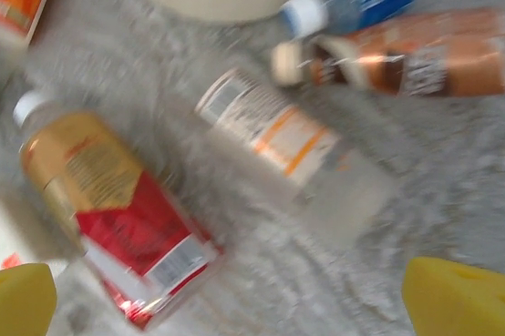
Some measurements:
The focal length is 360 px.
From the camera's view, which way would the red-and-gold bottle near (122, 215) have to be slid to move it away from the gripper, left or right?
left

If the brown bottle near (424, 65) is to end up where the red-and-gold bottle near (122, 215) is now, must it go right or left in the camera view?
left

